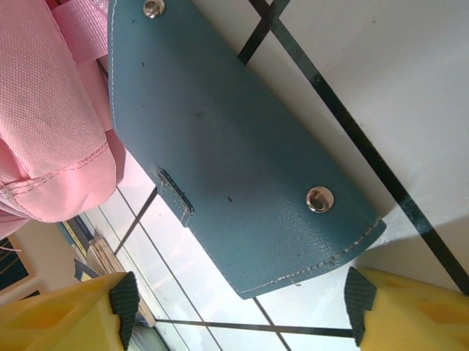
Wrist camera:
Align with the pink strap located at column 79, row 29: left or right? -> left
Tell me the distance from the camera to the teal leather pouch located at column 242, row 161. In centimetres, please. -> 8.8 cm
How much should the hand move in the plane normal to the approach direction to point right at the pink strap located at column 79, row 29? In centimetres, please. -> left 7.3 cm / up 7.5 cm
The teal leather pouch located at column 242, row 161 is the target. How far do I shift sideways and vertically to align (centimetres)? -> right 0.0 cm / up 3.8 cm
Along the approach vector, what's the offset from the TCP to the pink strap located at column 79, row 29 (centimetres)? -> 7.9 cm
